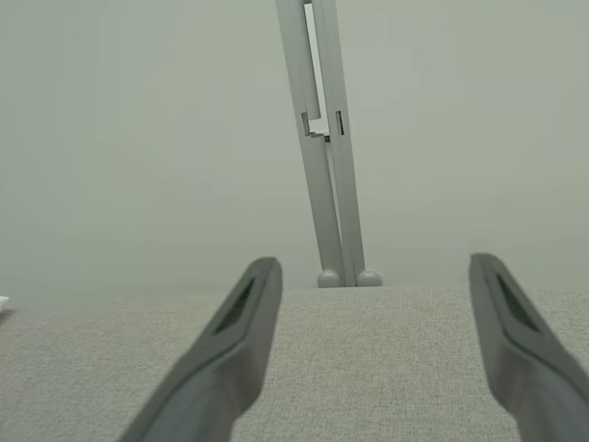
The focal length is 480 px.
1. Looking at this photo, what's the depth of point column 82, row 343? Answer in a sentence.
Point column 82, row 343 sits about 45.7 cm away.
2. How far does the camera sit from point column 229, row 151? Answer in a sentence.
That's 77.7 cm.
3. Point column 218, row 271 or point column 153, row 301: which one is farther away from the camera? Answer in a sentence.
That's point column 218, row 271.
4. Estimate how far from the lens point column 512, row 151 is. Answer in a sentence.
Its depth is about 65.6 cm.
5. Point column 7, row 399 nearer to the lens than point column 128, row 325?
Yes.
